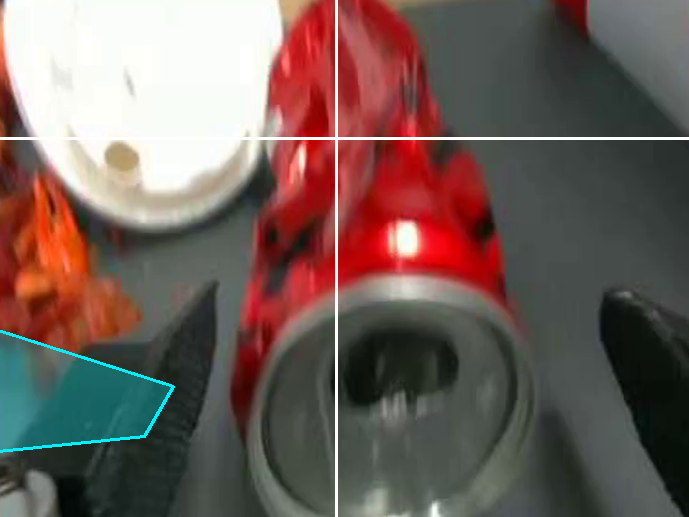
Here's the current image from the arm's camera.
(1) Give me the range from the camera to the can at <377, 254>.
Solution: 0.103m.
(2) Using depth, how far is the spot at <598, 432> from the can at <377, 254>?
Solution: 0.072m.
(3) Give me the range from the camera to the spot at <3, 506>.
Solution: 0.078m.
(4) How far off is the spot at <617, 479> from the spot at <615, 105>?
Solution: 0.154m.
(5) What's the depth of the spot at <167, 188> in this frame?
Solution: 0.213m.
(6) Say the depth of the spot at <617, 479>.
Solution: 0.129m.
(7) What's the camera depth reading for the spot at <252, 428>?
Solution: 0.109m.
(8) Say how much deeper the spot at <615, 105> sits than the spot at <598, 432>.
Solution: 0.109m.
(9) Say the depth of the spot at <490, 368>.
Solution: 0.110m.
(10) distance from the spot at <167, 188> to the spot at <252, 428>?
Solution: 0.121m.
